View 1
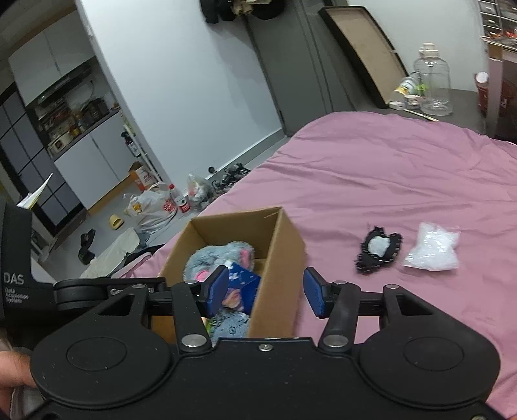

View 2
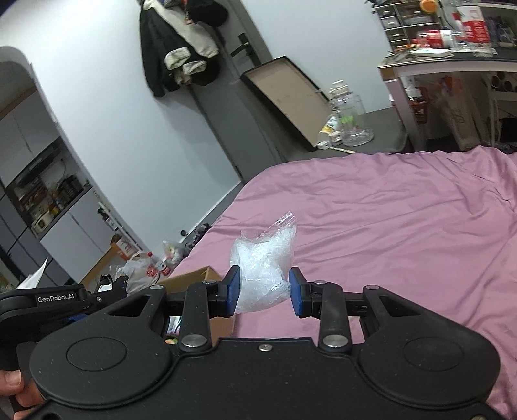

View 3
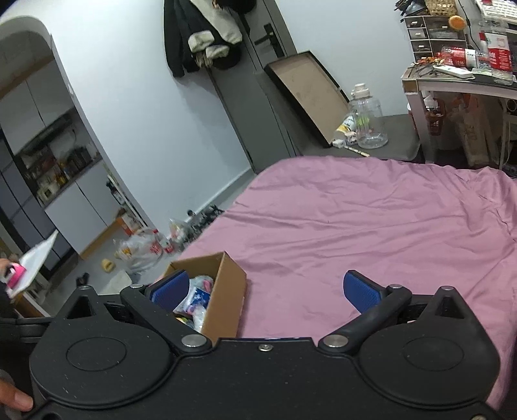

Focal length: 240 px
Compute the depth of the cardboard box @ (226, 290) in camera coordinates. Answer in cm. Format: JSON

{"answer_cm": 39.9}

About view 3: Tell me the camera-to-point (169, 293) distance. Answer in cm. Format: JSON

{"answer_cm": 10.5}

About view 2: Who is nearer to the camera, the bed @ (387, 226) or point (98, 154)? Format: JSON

{"answer": "bed @ (387, 226)"}

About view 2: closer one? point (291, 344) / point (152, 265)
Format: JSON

{"answer": "point (291, 344)"}

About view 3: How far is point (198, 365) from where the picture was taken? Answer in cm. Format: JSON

{"answer_cm": 4.7}

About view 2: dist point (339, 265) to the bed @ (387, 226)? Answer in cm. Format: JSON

{"answer_cm": 11.6}

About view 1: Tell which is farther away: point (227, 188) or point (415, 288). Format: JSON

{"answer": "point (227, 188)"}

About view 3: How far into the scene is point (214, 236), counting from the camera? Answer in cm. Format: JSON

{"answer_cm": 66.5}

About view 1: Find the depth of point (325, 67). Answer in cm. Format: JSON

{"answer_cm": 112.8}

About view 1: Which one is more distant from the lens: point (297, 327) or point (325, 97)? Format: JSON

{"answer": "point (325, 97)"}

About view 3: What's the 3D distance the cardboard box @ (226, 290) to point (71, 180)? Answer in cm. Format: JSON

{"answer_cm": 254.1}

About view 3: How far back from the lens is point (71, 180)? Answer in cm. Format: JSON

{"answer_cm": 191.7}

